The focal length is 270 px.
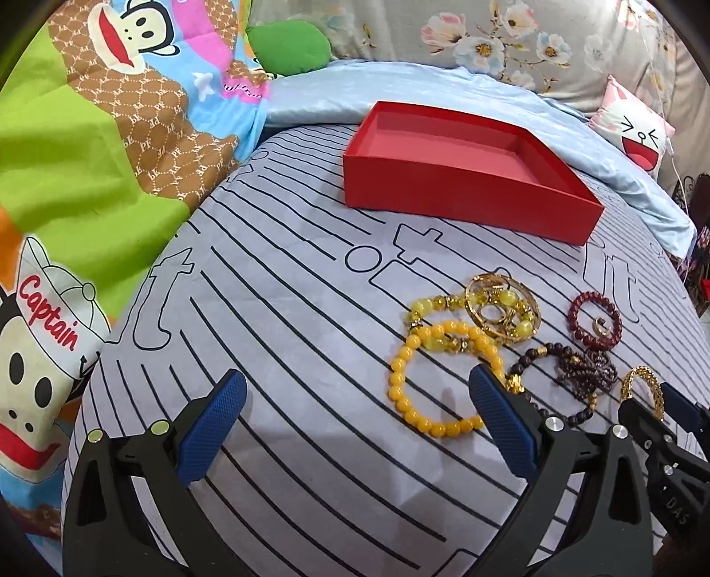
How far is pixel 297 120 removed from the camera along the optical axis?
1.229ft

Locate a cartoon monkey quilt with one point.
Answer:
(89, 178)

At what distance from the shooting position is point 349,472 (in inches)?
4.14

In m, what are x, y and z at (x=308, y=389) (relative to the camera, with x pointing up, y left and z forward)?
(-0.051, 0.024, 0.132)

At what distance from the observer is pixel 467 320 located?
0.158 m

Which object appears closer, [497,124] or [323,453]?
[323,453]

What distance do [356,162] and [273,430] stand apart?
7.34 inches

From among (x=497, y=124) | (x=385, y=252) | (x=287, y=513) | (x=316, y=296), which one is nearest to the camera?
(x=287, y=513)

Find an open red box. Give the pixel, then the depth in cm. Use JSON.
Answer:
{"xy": [462, 178], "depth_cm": 18.1}

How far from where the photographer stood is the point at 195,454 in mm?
64

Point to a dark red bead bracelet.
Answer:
(595,318)

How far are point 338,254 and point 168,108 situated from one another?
297 millimetres

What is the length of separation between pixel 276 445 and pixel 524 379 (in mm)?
140

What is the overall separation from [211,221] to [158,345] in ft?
0.414

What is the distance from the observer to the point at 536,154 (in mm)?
288

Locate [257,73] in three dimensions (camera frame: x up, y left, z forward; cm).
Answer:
(53.9, 24.4, 49.3)

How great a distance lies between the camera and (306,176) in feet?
0.879

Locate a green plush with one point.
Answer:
(289, 45)

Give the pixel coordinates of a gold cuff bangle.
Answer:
[644,386]

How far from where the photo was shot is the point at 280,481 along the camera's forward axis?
0.101 meters

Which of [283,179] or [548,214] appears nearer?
[548,214]

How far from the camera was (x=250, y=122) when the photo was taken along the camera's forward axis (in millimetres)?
345

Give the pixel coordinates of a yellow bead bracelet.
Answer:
(413, 400)
